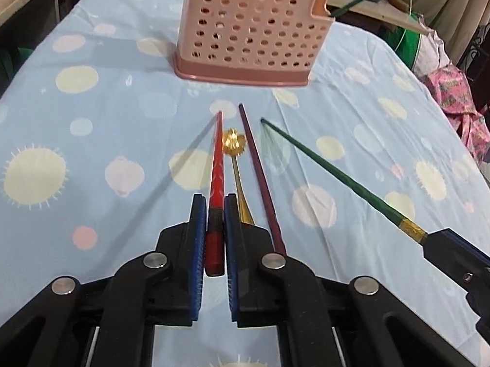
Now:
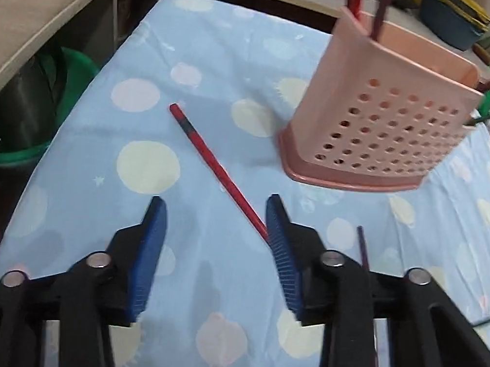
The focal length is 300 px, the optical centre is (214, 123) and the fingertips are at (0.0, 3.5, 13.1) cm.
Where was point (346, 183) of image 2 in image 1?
[228, 78]
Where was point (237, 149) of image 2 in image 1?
[139, 63]
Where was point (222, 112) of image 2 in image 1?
[130, 45]
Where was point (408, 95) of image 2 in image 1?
out of view
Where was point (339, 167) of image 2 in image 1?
[214, 62]
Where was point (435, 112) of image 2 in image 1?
[273, 2]
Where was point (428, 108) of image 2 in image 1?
out of view
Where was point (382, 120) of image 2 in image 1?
[229, 14]
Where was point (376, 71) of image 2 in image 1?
out of view
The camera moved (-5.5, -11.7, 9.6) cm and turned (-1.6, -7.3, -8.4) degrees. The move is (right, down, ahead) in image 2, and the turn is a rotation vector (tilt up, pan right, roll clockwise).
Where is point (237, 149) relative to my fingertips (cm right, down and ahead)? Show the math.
In image 1: (139, 63)
Lens distortion: small
Corrected for the turn = (139, 63) rotated by (1.6, 7.3, 8.4) degrees = (188, 48)
Parallax in y = 48 − 149 = -101 px
Pixels from centre = 48 − 123 = -75 px
Depth = (focal length × move down − pixels from centre × move ahead) ÷ parallax = (300 × (-11.7) − (-75) × 9.6) ÷ (-101) = (-3510 − (-720)) ÷ (-101) = -2790 ÷ (-101) = 27.6 cm
Right of the camera = (x − centre x) × depth ÷ focal length = (237 − 214) × 27.6 ÷ 300 = 2.1 cm
Down from the camera = (y − centre y) × depth ÷ focal length = (149 − 123) × 27.6 ÷ 300 = 2.4 cm
Offset = (right, down, depth) − fingertips = (2.1, 2.4, 27.6) − (0.0, 3.5, 13.1) = (2.1, -1.1, 14.5) cm
Between the fingers? no
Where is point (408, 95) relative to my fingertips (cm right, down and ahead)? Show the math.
In image 1: out of view, so can't triangulate
Depth ≈ 18.1 cm
Right of the camera ≈ 13.9 cm
Down from the camera ≈ -2.1 cm
Offset = (right, down, depth) − fingertips = (13.9, -2.1, 18.1) − (0.0, 3.5, 13.1) = (13.9, -5.6, 5.0) cm
Between the fingers? no
